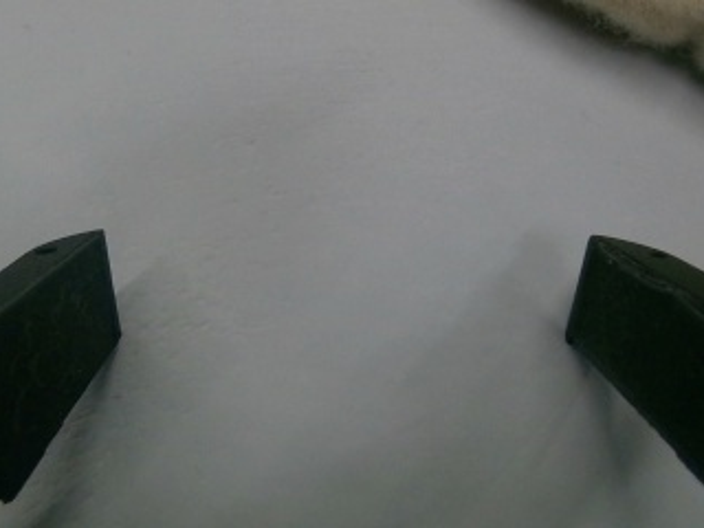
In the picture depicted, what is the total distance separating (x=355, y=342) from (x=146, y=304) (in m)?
0.04

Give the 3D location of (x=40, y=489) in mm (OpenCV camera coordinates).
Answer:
(-56, 41, 82)

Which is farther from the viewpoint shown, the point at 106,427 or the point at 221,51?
the point at 221,51

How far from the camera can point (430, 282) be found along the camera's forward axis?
106 millimetres

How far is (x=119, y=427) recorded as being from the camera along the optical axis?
3.43 inches

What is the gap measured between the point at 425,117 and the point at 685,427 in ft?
0.28

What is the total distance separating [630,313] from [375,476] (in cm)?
5.1

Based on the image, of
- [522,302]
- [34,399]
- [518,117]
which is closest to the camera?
[34,399]

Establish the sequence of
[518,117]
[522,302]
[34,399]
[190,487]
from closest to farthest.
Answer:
[34,399] → [190,487] → [522,302] → [518,117]

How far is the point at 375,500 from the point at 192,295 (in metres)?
0.05

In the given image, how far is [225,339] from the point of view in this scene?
3.78 inches

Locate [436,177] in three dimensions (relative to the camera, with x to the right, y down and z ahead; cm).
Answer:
(2.0, -2.1, 11.8)

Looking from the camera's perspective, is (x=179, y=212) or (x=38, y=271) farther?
(x=179, y=212)

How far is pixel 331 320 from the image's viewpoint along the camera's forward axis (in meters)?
0.10

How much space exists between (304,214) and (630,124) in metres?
0.09

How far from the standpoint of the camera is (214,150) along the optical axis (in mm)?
114

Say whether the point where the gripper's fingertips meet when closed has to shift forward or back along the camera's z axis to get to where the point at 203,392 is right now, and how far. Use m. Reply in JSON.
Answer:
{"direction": "back", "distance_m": 0.021}

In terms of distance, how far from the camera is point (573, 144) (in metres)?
0.12

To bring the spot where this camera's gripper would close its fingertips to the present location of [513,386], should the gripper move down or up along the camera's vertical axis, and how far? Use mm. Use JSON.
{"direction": "down", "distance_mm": 23}

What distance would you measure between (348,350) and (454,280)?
1.12 inches

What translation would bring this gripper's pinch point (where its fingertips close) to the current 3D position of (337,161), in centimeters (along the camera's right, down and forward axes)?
(-0.4, -2.7, 0.5)

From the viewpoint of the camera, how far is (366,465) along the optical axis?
0.293ft

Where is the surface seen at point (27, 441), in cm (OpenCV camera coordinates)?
(-4.4, 2.4, 6.2)

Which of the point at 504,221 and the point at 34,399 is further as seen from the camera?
the point at 504,221

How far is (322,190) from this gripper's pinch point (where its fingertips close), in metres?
0.02

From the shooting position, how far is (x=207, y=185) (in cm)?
11.0

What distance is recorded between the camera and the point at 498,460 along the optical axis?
92 millimetres
